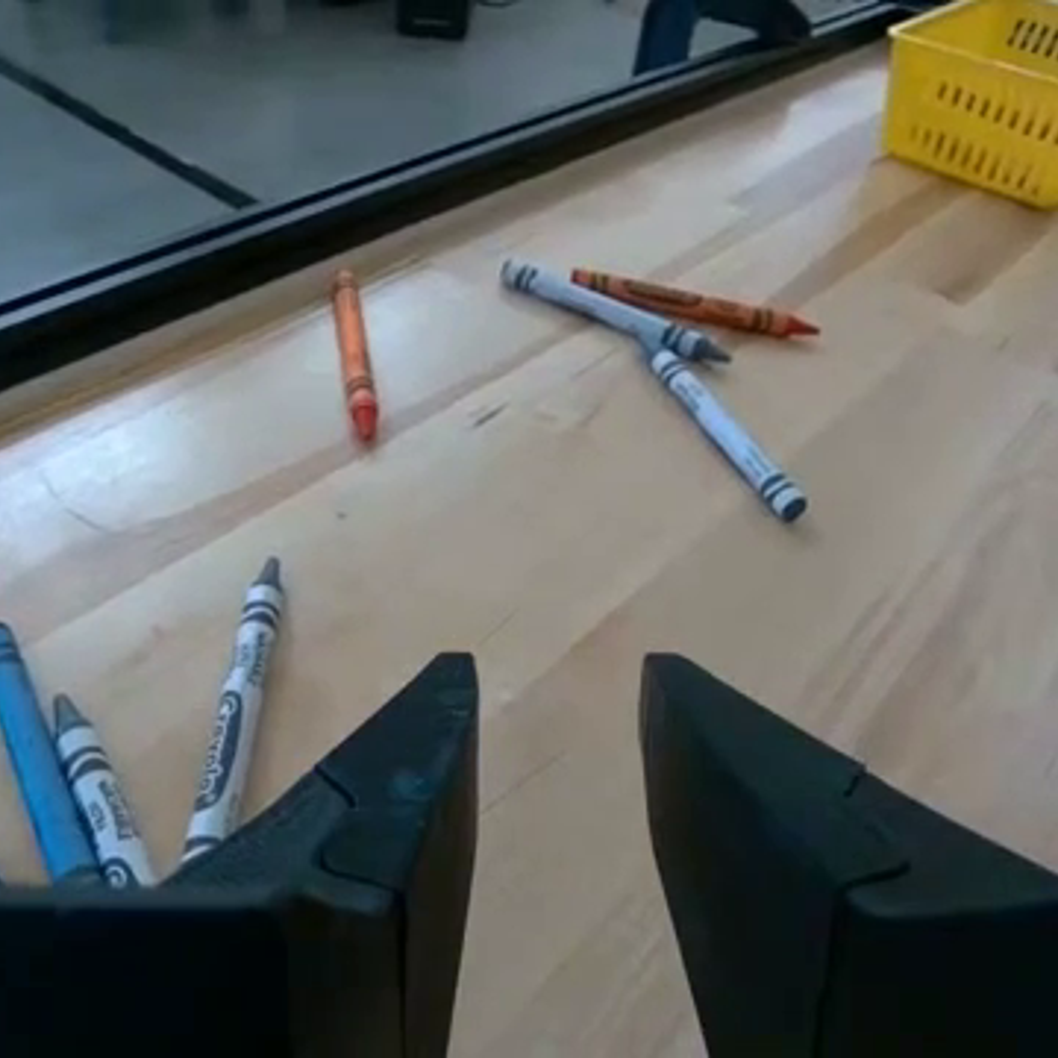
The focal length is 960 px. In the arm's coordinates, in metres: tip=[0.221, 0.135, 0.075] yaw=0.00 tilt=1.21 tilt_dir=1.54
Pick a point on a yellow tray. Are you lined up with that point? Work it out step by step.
Yellow tray: pixel (1041, 86)
Spot straight below the gripper: (506, 1024)
Offset right in the picture ≈ 0.238 m
Offset up in the picture ≈ 0.375 m
Picture right, in the arm's axes = (cos(yaw), sin(yaw)) = (cos(0.00), sin(0.00)) = (1.000, 0.000)
Picture up, in the arm's axes = (-sin(yaw), cos(yaw)) = (0.000, 1.000)
Move = offset right × picture right + offset up × picture up = 0.238 × (1.000, 0.000) + 0.375 × (0.000, 1.000) = (0.238, 0.375) m
Target = tip + move = (0.221, 0.135) + (0.238, 0.375) = (0.459, 0.510) m
Distance to move = √(0.238² + 0.375²) = 0.444 m
Lined up (within 0.02 m)? 0.444 ≥ 0.02, so no
